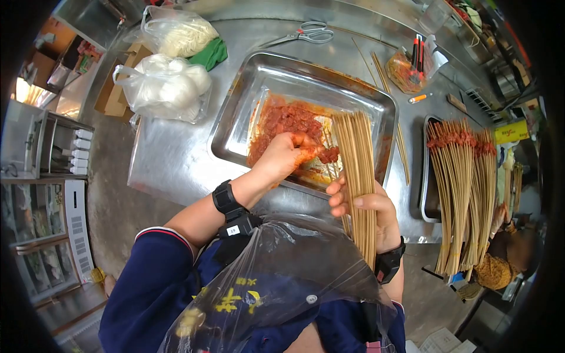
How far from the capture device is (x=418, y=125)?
15.45 inches

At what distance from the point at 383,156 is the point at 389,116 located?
0.350 feet

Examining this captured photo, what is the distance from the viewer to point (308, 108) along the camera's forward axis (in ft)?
1.24

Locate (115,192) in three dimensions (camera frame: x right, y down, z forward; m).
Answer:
(-1.501, 0.164, 1.183)

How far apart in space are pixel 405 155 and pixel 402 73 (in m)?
0.23

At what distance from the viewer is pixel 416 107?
1.282 feet

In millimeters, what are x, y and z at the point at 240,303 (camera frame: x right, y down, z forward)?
(-33, 120, 135)

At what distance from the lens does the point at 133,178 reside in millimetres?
419

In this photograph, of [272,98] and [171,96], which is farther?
[272,98]

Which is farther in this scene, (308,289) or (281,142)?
(281,142)

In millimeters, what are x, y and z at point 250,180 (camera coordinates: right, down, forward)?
(-37, 8, 262)

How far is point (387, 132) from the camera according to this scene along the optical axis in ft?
1.19

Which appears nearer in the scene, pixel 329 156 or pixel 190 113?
pixel 329 156

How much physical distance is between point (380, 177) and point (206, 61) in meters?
0.53

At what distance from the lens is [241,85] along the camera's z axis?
14.91 inches

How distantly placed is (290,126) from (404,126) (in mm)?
327

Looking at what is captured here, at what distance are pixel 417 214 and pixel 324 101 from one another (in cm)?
38.7

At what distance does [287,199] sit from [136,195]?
1.30 metres

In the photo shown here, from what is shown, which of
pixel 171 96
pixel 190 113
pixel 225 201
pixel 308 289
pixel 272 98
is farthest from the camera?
pixel 272 98

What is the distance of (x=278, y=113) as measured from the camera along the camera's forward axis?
361mm

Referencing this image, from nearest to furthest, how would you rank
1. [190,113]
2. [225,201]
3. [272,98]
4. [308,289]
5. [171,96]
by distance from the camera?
[308,289] → [225,201] → [171,96] → [190,113] → [272,98]

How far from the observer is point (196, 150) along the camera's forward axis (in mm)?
412

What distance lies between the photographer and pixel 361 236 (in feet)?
0.79
